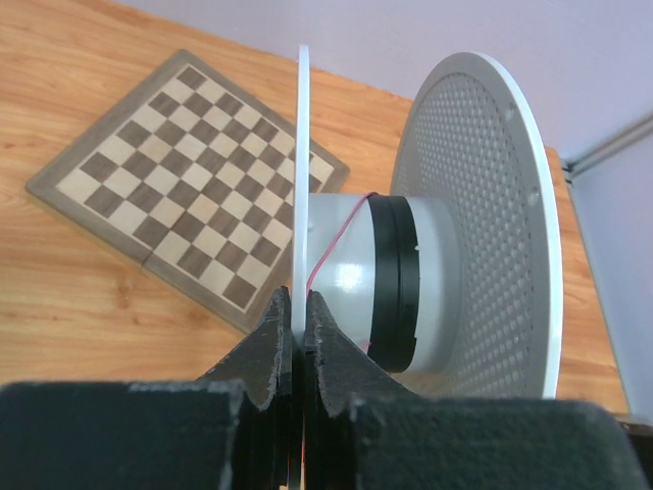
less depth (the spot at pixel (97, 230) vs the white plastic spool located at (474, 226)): white plastic spool located at (474, 226)
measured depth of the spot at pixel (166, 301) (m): 0.476
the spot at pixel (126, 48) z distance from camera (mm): 579
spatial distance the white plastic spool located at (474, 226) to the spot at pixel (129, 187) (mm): 430
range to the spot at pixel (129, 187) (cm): 48.1
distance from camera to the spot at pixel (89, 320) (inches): 17.1
